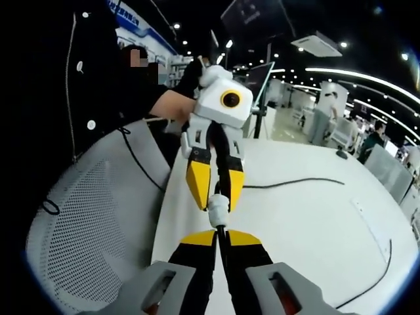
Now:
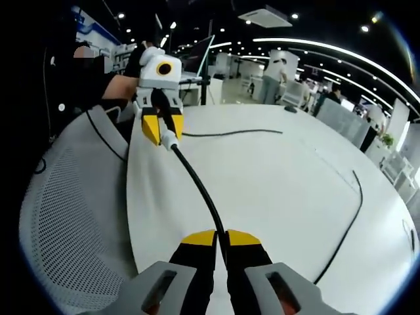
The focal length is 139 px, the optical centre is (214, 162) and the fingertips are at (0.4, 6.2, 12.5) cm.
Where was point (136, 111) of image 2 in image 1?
[184, 147]
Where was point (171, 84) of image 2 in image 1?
[235, 121]
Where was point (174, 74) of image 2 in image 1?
[242, 109]
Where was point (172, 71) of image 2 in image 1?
[240, 105]
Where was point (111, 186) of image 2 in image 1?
[143, 212]
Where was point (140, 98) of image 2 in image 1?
[193, 130]
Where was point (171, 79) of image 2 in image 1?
[236, 114]
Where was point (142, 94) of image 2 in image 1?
[196, 126]
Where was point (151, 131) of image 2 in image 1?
[197, 188]
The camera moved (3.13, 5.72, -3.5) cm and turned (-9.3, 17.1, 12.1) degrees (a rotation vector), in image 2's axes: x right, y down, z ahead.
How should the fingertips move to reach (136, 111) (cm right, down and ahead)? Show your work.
Same point in image 1: (184, 147)
Lens distortion: too large to triangulate
Estimated depth ≈ 18.7 cm
Right of the camera ≈ -12.5 cm
Down from the camera ≈ -8.1 cm
From the fingertips = (right, down, depth) − fingertips = (-12.5, -8.1, 18.7) − (0.4, 6.2, 12.5) = (-12.9, -14.3, 6.2) cm
Between the fingers? no
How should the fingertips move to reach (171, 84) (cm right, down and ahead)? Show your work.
Same point in image 1: (235, 121)
Lens distortion: too large to triangulate
Estimated depth ≈ 22.5 cm
Right of the camera ≈ -8.2 cm
Down from the camera ≈ -14.9 cm
From the fingertips = (right, down, depth) − fingertips = (-8.2, -14.9, 22.5) − (0.4, 6.2, 12.5) = (-8.6, -21.1, 10.0) cm
Between the fingers? no
